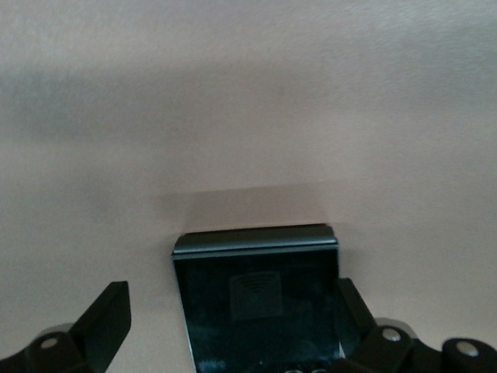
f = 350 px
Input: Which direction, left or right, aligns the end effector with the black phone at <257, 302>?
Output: Right.
